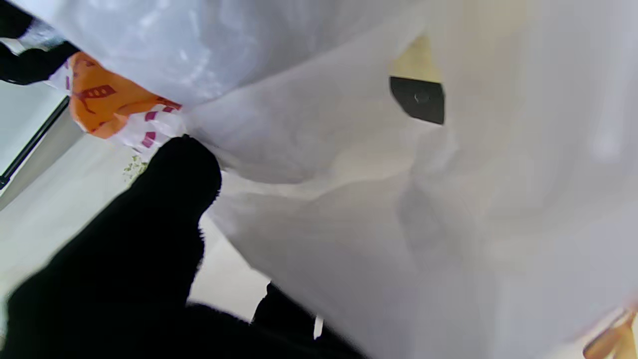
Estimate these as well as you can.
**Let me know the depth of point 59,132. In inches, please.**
23.8

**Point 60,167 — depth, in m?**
0.593

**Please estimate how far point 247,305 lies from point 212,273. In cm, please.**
8.0

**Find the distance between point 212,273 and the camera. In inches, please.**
16.2

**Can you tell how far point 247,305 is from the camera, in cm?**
37.6

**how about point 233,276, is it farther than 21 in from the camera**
No

